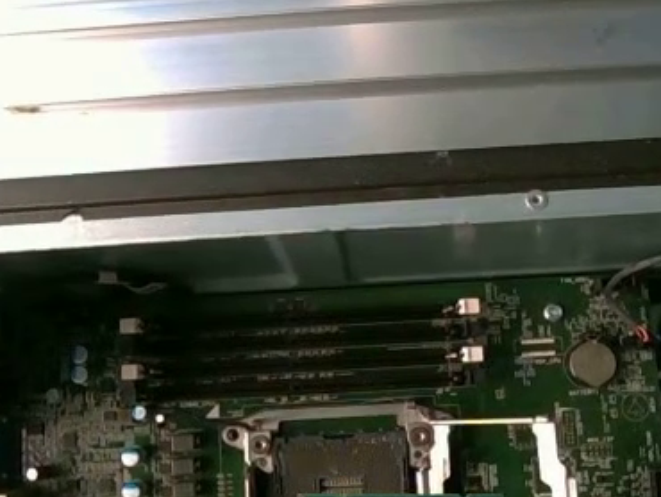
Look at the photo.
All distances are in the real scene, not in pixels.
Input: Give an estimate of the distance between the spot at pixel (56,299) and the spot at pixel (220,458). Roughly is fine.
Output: 10cm
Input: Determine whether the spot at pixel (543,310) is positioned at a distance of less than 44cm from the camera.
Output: Yes
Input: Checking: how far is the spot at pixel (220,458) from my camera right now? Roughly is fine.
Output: 31cm
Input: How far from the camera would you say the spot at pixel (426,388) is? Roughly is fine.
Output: 31cm
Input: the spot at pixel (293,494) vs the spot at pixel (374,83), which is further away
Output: The spot at pixel (374,83)
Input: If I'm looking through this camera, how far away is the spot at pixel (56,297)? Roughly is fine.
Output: 31cm
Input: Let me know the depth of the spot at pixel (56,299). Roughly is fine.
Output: 31cm
